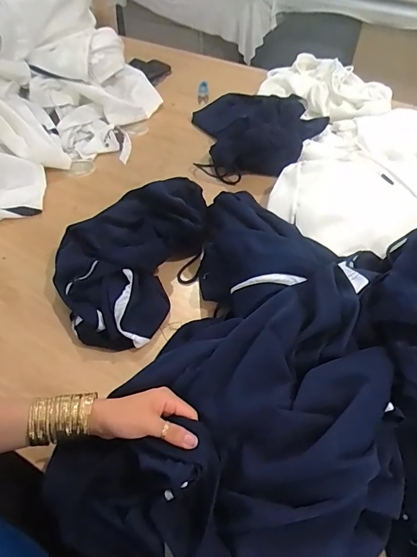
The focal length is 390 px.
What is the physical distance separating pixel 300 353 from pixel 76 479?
292 mm

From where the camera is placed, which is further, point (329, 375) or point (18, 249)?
point (18, 249)

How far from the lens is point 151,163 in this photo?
91.6 cm

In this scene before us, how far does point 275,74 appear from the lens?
42.87 inches

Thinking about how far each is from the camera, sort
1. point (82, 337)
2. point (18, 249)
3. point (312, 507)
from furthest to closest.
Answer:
point (18, 249), point (82, 337), point (312, 507)

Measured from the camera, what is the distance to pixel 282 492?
0.398 m

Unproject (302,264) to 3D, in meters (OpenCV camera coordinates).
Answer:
(0.134, -0.019, 0.558)

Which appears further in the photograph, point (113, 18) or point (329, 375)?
point (113, 18)

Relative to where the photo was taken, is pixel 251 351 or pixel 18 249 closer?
pixel 251 351

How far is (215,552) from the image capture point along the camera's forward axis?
0.390 meters

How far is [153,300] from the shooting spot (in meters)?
0.612

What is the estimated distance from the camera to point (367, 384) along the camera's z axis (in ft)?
1.324

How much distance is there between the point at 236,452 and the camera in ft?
1.468

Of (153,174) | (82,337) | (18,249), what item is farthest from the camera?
(153,174)

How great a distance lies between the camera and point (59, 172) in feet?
2.859

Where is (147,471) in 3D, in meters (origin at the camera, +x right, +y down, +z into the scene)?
(-0.065, 0.205, 0.418)

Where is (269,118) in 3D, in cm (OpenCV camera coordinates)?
(13.2, -34.8, 85.5)

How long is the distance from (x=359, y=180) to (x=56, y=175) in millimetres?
630

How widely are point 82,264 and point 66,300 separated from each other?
2.53 inches

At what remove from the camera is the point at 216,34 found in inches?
76.63

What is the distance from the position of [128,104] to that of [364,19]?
1308 mm

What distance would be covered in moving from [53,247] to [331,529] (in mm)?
595

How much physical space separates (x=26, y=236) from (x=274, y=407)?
1.833 feet
